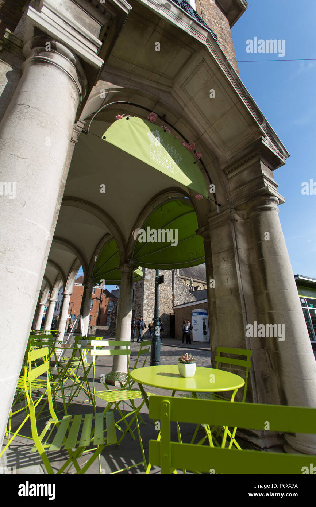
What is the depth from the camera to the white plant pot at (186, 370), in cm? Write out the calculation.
Edge pixels: (177, 367), (196, 367)
True span parallel to the image plane ≈ 18.0 cm
Span in the image = 196 - 177 = 19 px
Focal length ≈ 230 px
Depth = focal length · true span / span in the image = 230 · 18.0 / 19 = 217.9 cm
